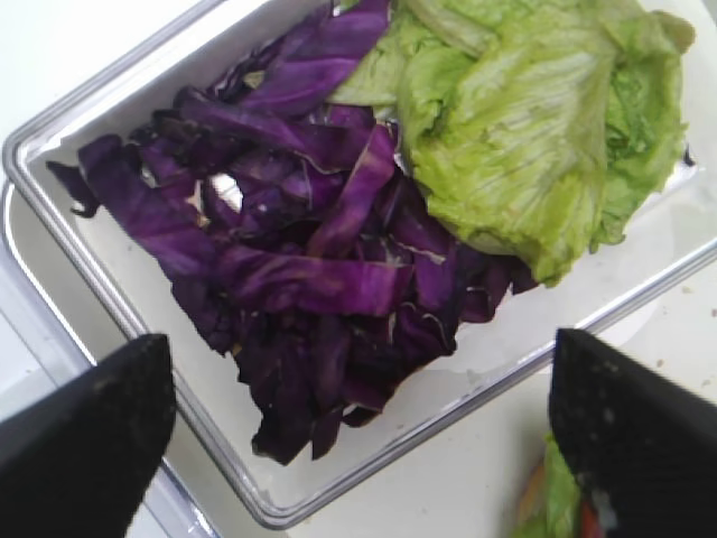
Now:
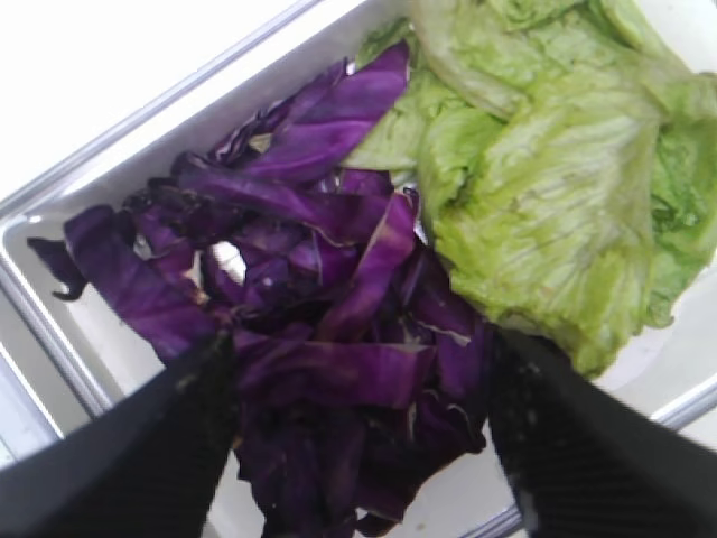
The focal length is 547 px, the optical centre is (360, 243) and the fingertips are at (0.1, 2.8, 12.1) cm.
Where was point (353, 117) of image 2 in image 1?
[339, 55]
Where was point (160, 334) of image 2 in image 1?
[167, 252]
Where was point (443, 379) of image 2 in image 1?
[420, 294]
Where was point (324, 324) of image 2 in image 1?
[313, 242]
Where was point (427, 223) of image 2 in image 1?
[406, 153]
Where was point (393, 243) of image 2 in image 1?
[375, 168]
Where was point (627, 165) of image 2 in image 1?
[585, 97]
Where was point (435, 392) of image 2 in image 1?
[412, 305]
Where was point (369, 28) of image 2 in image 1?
out of view
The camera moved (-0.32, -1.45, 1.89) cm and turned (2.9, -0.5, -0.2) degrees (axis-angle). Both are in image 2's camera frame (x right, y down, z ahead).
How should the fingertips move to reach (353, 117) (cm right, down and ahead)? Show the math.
Match in image 1: (339, 55)
Lens distortion: small
With the camera's turn undone = (339, 55) rotated by (-2.9, 0.5, 0.2) degrees = (345, 85)
Shift in y = 85 - 117 = -32 px
Pixels from centre = 85 - 243 = -158 px
Depth = (focal length * move down - pixels from centre * move ahead) / shift = (547 * (-1.45) - (-158) * 1.89) / (-32) = (-793.15 - (-298.62)) / (-32) = -494.53 / (-32) = 15.5 cm
Right of the camera = (x - centre x) * depth / focal length = (353 - 360) * 15.5 / 547 = -0.2 cm
Down from the camera = (y - centre y) * depth / focal length = (117 - 243) * 15.5 / 547 = -3.6 cm
Offset = (right, down, depth) - fingertips = (-0.2, -3.6, 15.5) - (0.1, 2.8, 12.1) = (-0.3, -6.4, 3.4) cm
Is that point where the fingertips would close? no
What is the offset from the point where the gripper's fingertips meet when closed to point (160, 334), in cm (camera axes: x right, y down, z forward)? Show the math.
Match in image 1: (167, 252)
Lens distortion: small
With the camera's turn undone = (167, 252) rotated by (-2.9, 0.5, 0.2) degrees = (172, 279)
Shift in y = 279 - 334 = -55 px
Pixels from centre = 279 - 243 = 36 px
Depth = (focal length * move down - pixels from centre * move ahead) / shift = (547 * (-1.45) - 36 * 1.89) / (-55) = (-793.15 - 68.04) / (-55) = -861.19 / (-55) = 15.7 cm
Right of the camera = (x - centre x) * depth / focal length = (160 - 360) * 15.7 / 547 = -5.7 cm
Down from the camera = (y - centre y) * depth / focal length = (334 - 243) * 15.7 / 547 = 2.6 cm
Offset = (right, down, depth) - fingertips = (-5.7, 2.6, 15.7) - (0.1, 2.8, 12.1) = (-5.8, -0.2, 3.6) cm
Is that point where the fingertips would close? no
